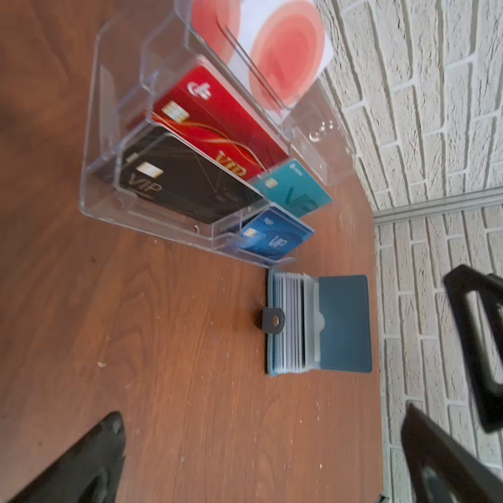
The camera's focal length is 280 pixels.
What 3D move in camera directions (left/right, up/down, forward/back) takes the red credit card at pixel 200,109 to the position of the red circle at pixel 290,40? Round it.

Right 5 cm, then up 5 cm, then forward 2 cm

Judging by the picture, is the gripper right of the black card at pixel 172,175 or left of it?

Right

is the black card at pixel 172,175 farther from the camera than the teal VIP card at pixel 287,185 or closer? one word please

Closer

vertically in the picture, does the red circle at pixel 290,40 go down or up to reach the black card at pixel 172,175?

Down

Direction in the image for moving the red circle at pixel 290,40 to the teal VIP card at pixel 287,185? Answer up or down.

Down

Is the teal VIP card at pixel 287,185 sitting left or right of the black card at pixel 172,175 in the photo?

Right

